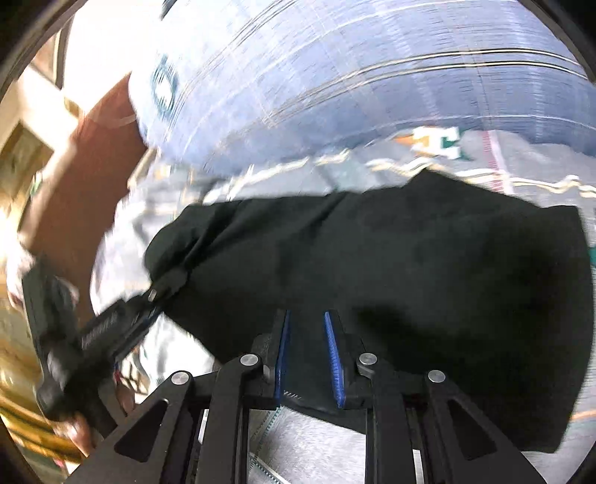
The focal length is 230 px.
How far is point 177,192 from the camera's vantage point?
49.7 cm

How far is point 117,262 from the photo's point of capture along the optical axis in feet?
1.45

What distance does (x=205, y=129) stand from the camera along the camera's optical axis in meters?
0.40

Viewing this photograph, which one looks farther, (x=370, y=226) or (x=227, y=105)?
(x=227, y=105)

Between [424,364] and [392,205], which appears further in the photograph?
[392,205]

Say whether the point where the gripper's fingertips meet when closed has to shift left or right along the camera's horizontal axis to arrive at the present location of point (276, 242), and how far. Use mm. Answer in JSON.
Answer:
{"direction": "left", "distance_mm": 23}

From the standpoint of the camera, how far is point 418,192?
159 millimetres

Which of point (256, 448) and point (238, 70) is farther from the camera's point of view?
point (238, 70)

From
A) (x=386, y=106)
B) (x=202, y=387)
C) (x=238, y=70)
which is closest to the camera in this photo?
(x=202, y=387)

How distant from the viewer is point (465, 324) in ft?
0.35

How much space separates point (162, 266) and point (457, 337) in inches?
9.04

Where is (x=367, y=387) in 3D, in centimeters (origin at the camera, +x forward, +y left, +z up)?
(6.6, -2.1, -4.4)

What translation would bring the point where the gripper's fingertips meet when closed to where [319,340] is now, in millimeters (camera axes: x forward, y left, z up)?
(14, -9, -19)

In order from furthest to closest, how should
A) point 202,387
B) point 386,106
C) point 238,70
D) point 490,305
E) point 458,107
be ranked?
point 238,70 → point 386,106 → point 458,107 → point 490,305 → point 202,387

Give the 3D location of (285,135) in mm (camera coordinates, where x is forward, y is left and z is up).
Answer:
(345, 30, 202)

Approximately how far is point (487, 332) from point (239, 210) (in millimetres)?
234

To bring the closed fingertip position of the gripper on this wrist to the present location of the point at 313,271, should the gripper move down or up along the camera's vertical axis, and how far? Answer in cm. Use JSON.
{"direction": "up", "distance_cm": 2.5}

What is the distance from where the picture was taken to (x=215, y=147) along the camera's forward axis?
42.9cm

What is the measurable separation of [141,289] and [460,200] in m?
0.57

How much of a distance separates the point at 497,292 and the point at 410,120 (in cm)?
24.3

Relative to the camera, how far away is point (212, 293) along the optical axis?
0.568 feet

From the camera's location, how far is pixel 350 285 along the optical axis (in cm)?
15.5

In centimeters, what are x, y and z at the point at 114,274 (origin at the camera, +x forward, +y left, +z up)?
(43.2, 47.8, -4.7)

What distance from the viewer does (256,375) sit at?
7.1cm

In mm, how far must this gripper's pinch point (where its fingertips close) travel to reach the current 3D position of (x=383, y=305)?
51

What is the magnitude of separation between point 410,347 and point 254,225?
16.3 cm

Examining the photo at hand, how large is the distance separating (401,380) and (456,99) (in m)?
0.29
